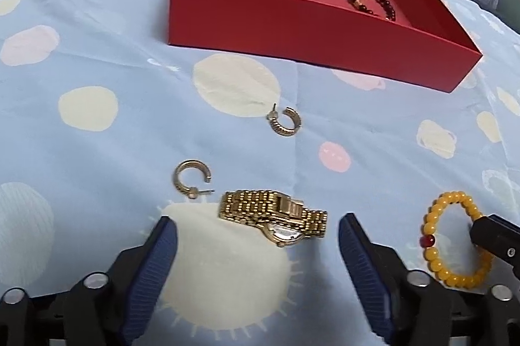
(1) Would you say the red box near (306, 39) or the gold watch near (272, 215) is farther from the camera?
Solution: The red box
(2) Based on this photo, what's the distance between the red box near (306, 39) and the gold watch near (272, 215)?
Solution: Around 115 millimeters
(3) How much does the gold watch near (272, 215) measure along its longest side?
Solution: Around 48 millimeters
